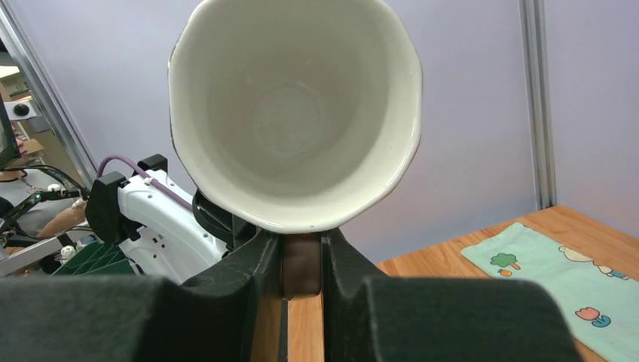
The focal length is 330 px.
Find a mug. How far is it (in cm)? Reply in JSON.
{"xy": [296, 71], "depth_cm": 13.0}
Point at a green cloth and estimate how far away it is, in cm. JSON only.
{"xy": [593, 292], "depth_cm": 52.6}
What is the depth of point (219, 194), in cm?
10.2
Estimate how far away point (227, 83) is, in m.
0.118
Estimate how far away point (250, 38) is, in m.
0.113
